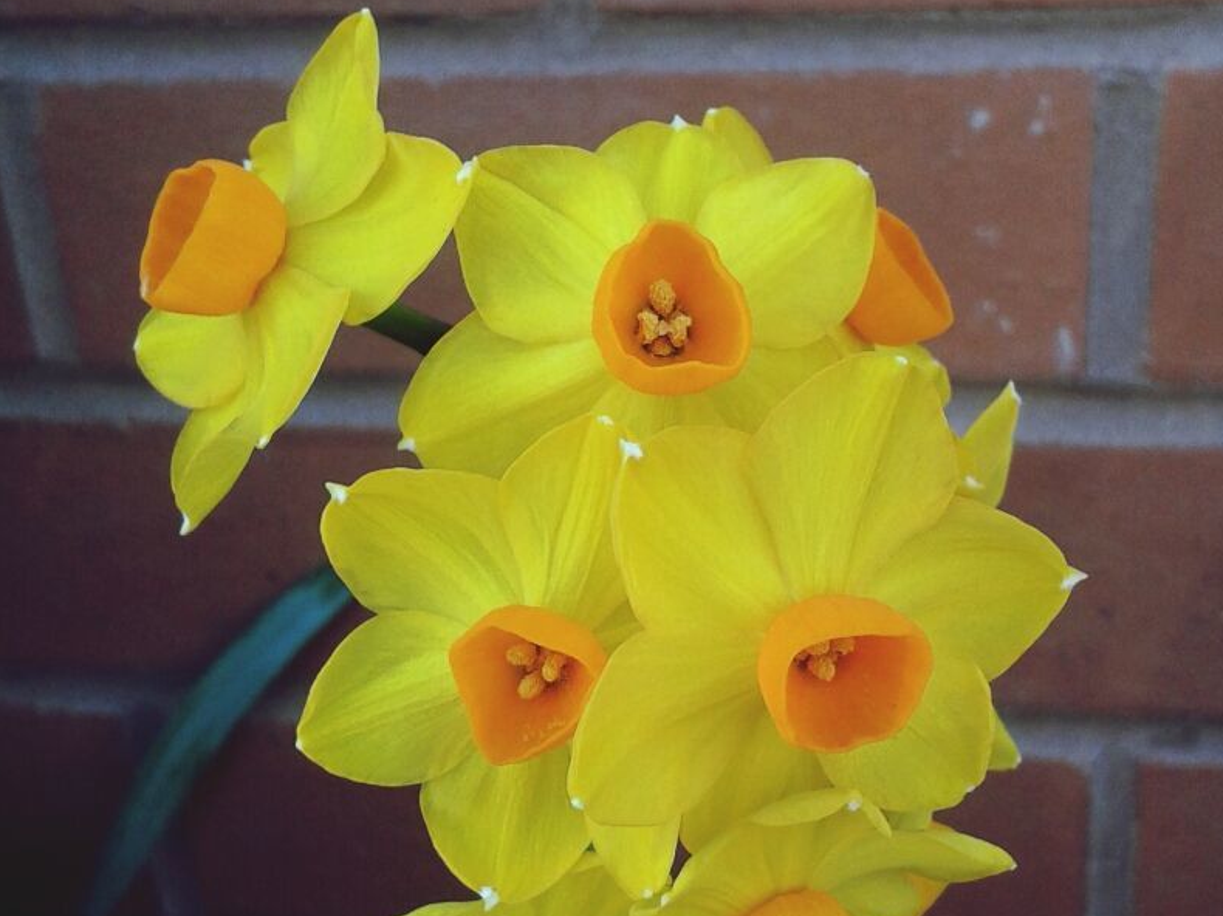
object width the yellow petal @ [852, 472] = 2.5 centimeters
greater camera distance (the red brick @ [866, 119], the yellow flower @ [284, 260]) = the red brick
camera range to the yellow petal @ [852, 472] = 26.8 centimeters
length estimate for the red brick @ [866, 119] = 19.0 centimeters
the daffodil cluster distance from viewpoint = 25.8 centimeters
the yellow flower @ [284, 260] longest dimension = 6.7 centimeters
